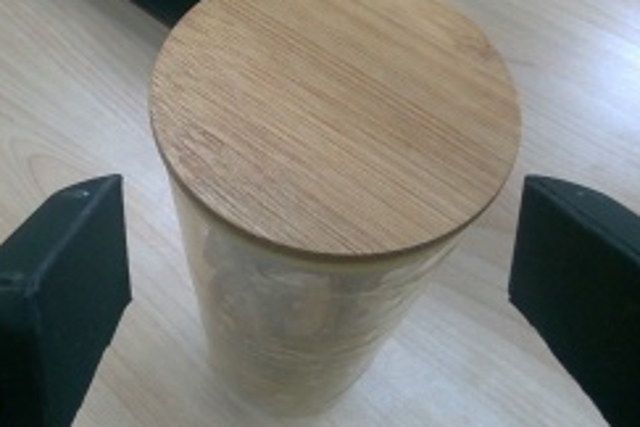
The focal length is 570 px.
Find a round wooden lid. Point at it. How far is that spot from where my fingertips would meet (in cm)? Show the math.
Where the fingertips would meet: at (318, 207), depth ~ 11.2 cm
Round wooden lid: at (333, 101), depth ~ 10.4 cm
Ahead = object depth - fingertip depth = 10.4 - 11.2 = -0.8 cm
Right of the fingertips ~ 0.2 cm
Down from the fingertips ~ -2.0 cm
Total distance = sqrt(ahead**2 + right**2 + down**2) = sqrt((-0.8)**2 + 0.2**2 + (-2.0)**2) = 2.2 cm
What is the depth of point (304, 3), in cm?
11.7
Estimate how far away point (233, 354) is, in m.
0.166
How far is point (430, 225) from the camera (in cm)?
9.1
